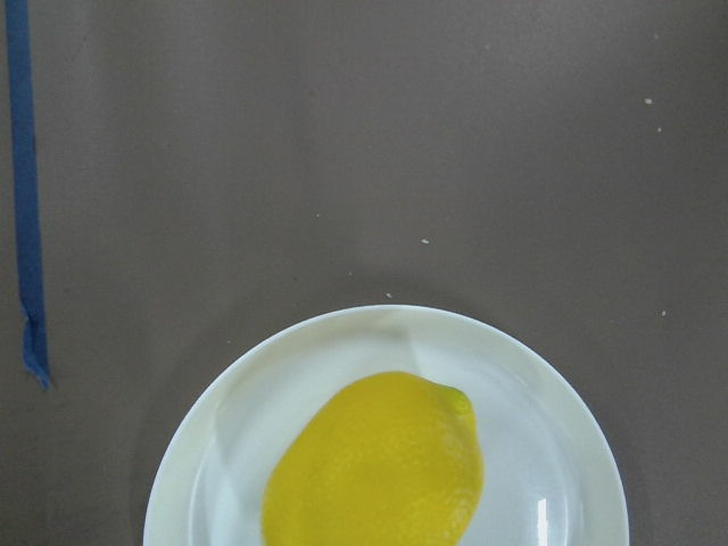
Who's closer to the camera, the spot at x=370, y=516 or the spot at x=216, y=513? spot at x=370, y=516
I need to know: is the spot at x=394, y=400 over 8 centimeters from the camera? Answer yes or no. Yes
What's the camera depth reading for the spot at x=151, y=122? Give it in cm. 22.3
What's the depth of the spot at x=124, y=69 in this frame? Give it in cm. 22.2
If I'm looking through this camera, how far away is the spot at x=476, y=134? Give it in cm. 23.0
Tell me how far into the scene the spot at x=410, y=97 sits, measured from the camera. Give it in cm. 22.8
Kindly provide the distance between the spot at x=370, y=516 and the spot at x=124, y=69. Give it in cm. 20.0
what's the real distance the spot at x=394, y=400 to the spot at x=151, y=122
Give it in cm. 15.3
